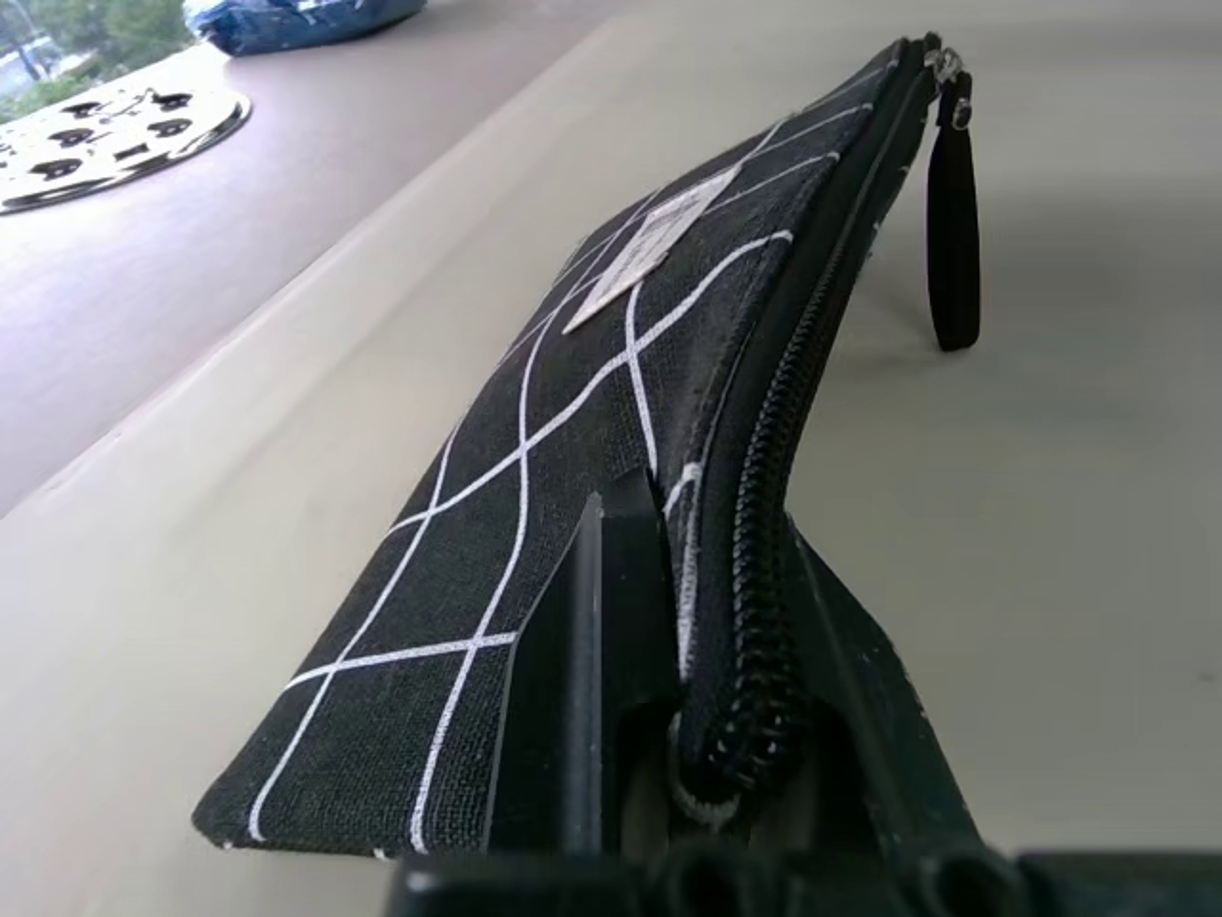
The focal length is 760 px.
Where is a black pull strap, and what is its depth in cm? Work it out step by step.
Pixel: (951, 234)
Opposite edges: (927, 212), (976, 212)
Size in the image = 976 - 927 = 49 px
True size: about 1.1 cm
Depth = focal length * true size / size in the image = 760 * 1.1 / 49 = 17.1 cm
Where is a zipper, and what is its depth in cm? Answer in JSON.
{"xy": [753, 746], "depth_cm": 6.0}
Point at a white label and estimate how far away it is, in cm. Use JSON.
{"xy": [631, 266], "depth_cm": 16.2}
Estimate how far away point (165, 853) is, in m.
0.119
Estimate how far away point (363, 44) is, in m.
0.511
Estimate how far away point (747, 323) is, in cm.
8.6
